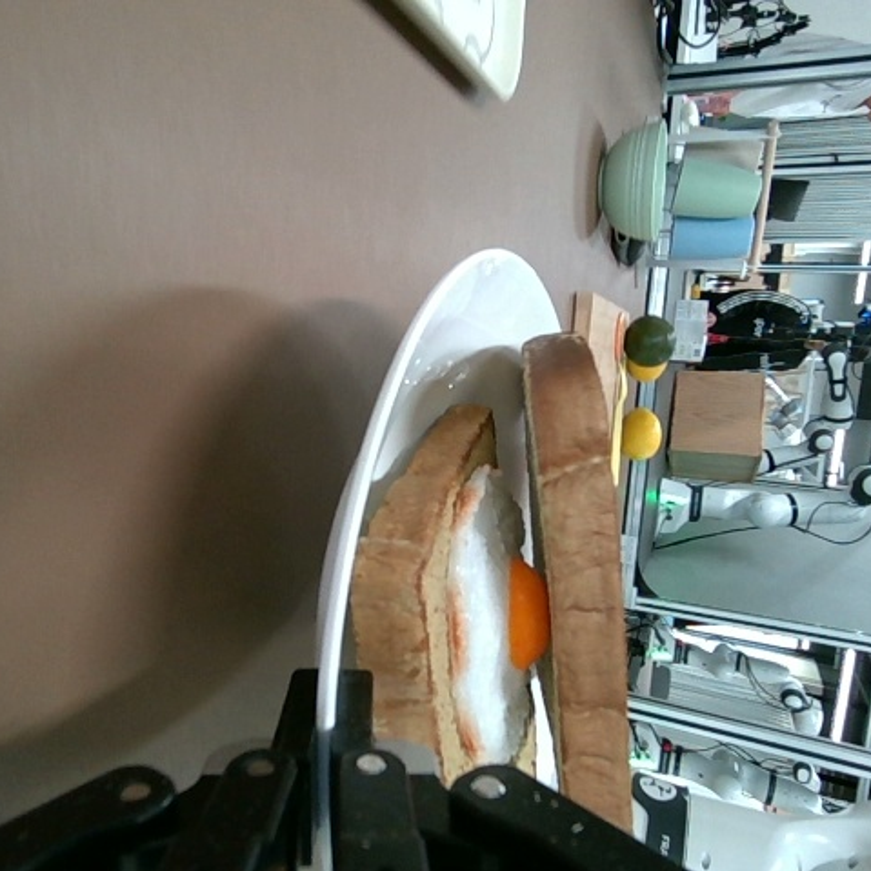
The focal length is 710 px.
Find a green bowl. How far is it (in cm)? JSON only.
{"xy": [633, 164], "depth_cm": 68.6}
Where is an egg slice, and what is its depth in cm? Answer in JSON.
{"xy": [497, 591], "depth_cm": 19.5}
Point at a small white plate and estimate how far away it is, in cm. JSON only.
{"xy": [475, 31], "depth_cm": 32.5}
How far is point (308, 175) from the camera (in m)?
0.22
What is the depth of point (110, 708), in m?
0.17
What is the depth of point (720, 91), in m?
1.16
